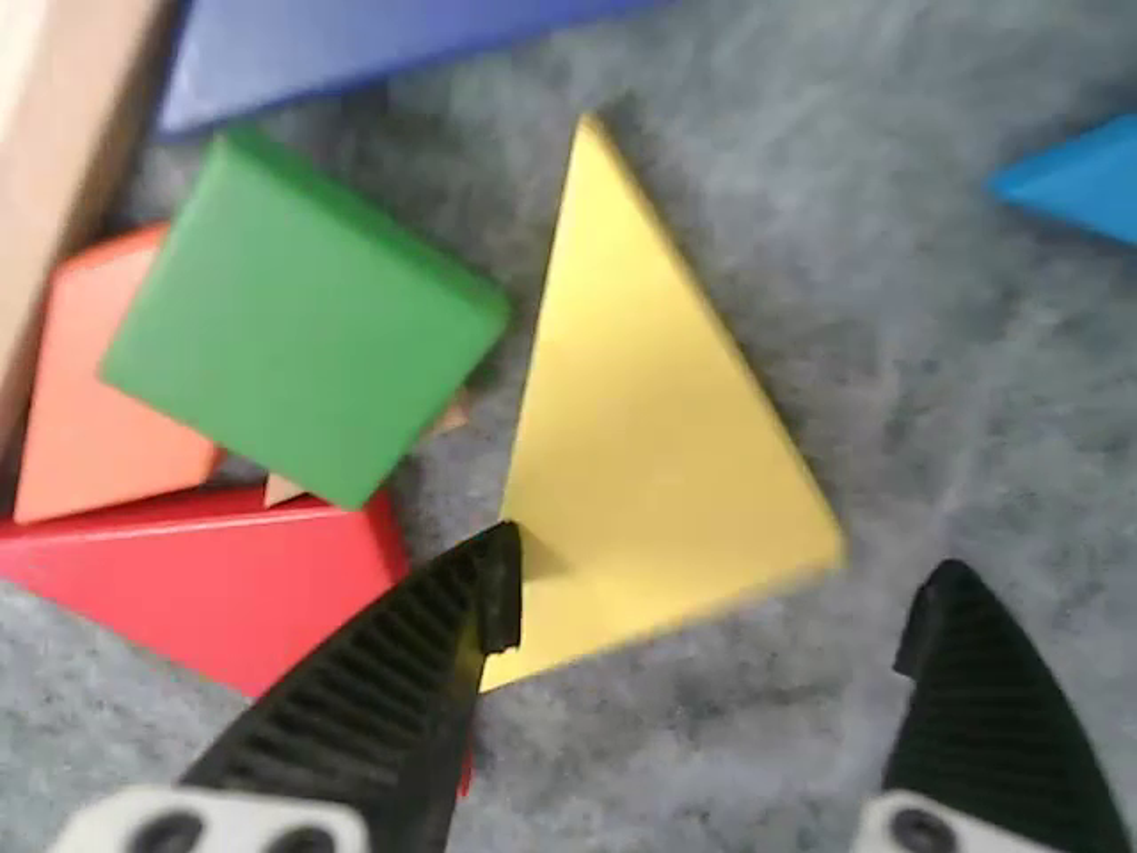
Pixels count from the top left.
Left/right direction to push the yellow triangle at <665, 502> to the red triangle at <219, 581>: left.
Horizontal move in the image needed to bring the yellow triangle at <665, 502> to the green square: left.
